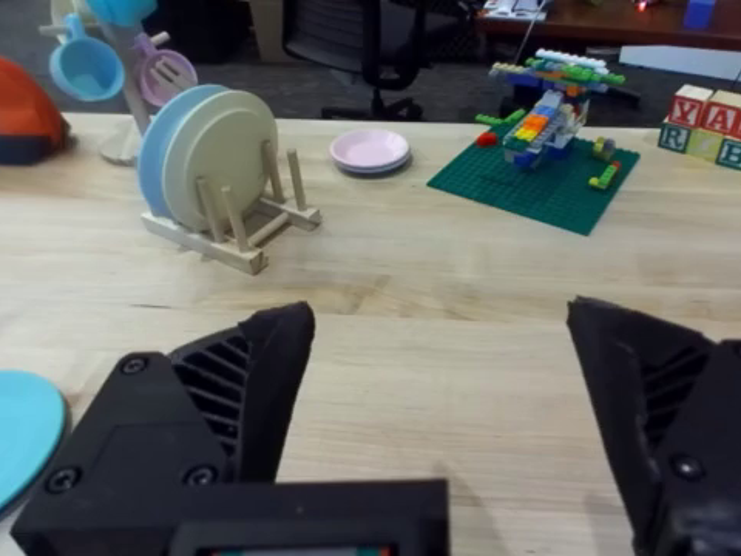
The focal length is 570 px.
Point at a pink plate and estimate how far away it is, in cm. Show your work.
Location: (366, 149)
Endpoints: (329, 149), (408, 149)
Apparent size = 408 - 329 = 79 px
Real size: about 7.9 cm
Depth = focal length * real size / apparent size = 570 * 7.9 / 79 = 57.0 cm
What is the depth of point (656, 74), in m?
2.73
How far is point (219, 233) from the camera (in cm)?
44.5
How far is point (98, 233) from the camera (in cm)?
48.5
